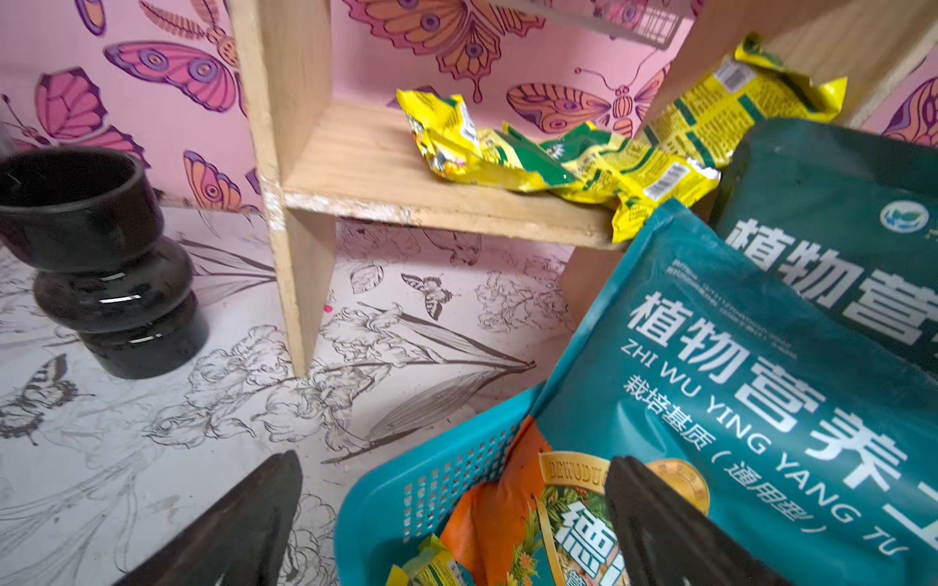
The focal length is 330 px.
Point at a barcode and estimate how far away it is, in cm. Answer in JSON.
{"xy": [675, 174], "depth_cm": 27.0}
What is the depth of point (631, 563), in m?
0.09
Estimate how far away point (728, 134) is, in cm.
26.6
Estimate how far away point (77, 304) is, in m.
0.25
